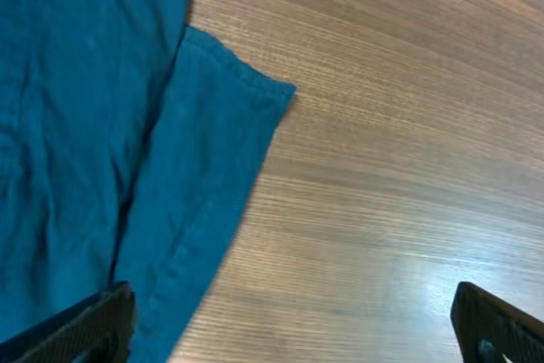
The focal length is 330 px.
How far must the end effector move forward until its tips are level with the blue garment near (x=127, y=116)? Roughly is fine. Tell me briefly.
Roughly 121mm.

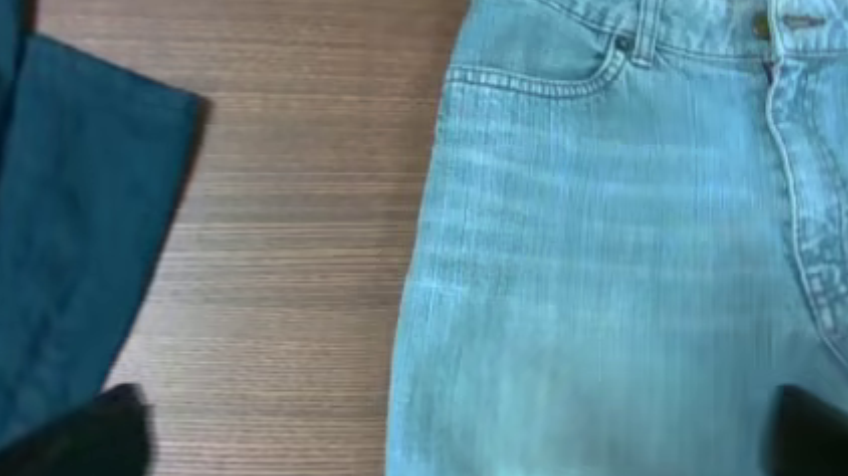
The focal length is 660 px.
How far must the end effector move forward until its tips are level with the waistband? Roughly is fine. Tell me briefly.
Roughly 307mm.

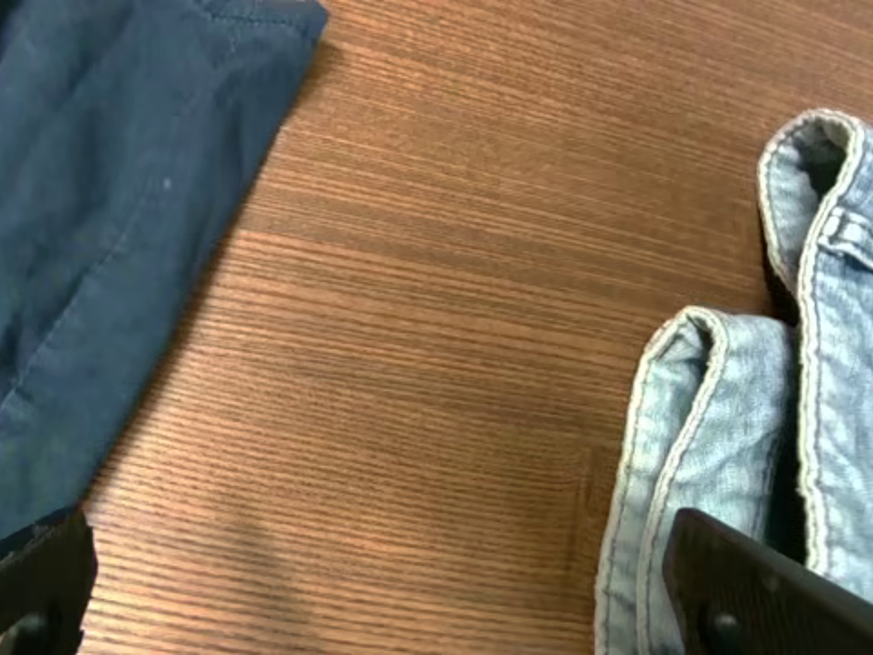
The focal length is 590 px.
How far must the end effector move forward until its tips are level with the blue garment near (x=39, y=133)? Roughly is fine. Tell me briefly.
Roughly 90mm.

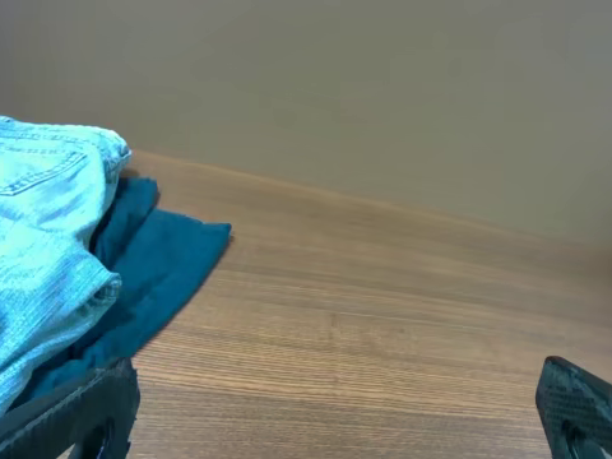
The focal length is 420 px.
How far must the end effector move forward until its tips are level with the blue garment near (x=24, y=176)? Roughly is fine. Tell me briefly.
Roughly 250mm.

